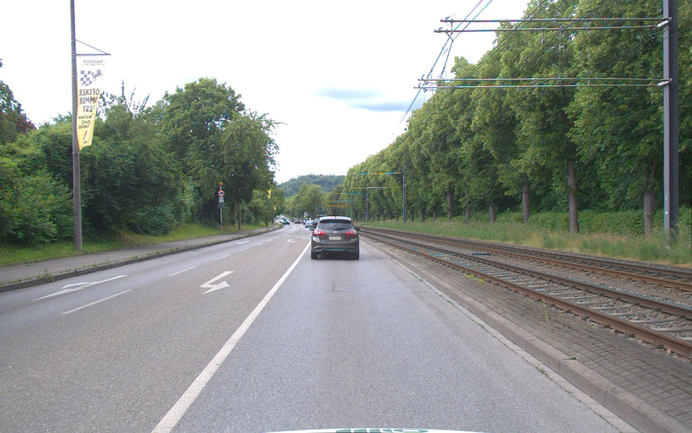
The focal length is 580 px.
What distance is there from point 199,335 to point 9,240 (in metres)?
17.2

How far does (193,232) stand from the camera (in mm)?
45853

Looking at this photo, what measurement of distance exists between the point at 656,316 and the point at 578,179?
25668 millimetres

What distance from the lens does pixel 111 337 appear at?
290 inches

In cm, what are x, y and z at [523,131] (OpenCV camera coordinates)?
(1112, -503, 3755)

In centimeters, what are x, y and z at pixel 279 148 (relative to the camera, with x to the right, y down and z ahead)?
(-733, -624, 5891)

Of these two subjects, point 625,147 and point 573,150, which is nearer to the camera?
point 625,147

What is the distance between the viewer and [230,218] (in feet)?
245

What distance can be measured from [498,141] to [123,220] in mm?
24824

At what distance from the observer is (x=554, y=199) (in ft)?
135

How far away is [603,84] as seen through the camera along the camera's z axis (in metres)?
24.5

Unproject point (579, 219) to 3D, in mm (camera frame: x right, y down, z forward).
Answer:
(12827, 345, 32790)

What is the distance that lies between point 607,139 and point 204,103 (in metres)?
42.5

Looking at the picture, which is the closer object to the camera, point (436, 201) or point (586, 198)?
point (586, 198)

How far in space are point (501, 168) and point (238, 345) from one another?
39724 millimetres

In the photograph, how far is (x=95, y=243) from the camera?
88.7 feet

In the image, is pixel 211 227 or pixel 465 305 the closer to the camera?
pixel 465 305

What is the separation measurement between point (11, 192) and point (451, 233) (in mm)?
32809

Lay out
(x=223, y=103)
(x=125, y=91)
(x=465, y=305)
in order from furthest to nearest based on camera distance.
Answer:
(x=223, y=103) → (x=125, y=91) → (x=465, y=305)

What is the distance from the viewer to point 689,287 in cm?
1223

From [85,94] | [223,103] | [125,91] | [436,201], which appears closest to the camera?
[85,94]

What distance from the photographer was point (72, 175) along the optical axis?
26.3 metres

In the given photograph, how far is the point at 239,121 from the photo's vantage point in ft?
198
